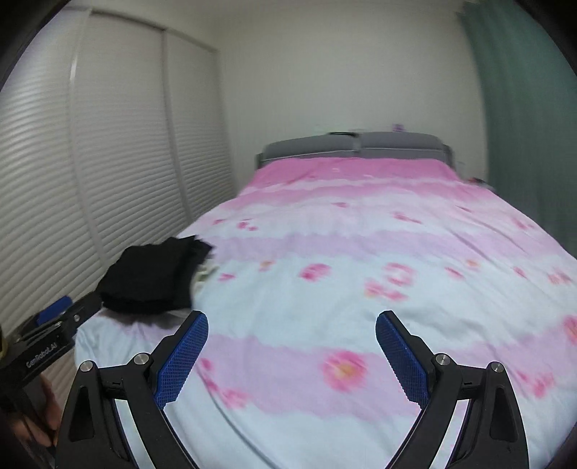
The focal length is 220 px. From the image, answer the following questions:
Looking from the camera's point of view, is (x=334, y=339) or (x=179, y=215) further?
(x=179, y=215)

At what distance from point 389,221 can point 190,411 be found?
697 millimetres

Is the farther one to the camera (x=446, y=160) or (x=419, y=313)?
(x=446, y=160)

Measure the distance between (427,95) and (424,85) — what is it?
0.123 metres

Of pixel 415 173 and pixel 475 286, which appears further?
pixel 415 173

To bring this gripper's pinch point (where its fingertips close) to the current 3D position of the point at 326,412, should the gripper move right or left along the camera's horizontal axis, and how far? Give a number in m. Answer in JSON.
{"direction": "right", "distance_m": 0.047}

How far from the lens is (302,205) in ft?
3.015

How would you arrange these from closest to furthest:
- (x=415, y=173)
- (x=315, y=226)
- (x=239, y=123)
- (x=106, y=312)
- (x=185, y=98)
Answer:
(x=106, y=312), (x=315, y=226), (x=415, y=173), (x=185, y=98), (x=239, y=123)

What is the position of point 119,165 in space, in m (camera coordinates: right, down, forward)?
(-1.050, -0.508, 0.983)

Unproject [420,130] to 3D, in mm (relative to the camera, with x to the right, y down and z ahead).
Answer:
(1336, -1214, 1765)

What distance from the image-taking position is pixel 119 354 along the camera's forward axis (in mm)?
333

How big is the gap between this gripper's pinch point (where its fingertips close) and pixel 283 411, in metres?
0.221

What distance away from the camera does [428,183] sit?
1.045 meters

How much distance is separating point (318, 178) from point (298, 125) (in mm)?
1059

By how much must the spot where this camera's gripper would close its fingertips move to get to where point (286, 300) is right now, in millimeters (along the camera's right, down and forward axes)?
(-11, 70, 318)

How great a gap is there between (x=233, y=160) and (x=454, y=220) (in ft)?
7.674

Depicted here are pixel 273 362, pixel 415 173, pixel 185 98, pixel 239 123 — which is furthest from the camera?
pixel 239 123

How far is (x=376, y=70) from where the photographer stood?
160.1cm

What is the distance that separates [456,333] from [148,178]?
172.2 cm

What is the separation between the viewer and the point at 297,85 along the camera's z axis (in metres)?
1.872

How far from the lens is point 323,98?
1.884m

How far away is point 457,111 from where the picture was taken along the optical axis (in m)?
1.504

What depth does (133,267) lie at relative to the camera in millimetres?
487

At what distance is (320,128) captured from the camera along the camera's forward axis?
2.037m

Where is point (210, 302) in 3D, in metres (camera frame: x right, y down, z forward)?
(-0.186, 0.124, 0.479)

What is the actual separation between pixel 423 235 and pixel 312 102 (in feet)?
6.597

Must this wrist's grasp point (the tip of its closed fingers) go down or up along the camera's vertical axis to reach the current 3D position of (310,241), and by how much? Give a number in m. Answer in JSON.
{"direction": "up", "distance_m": 0.057}
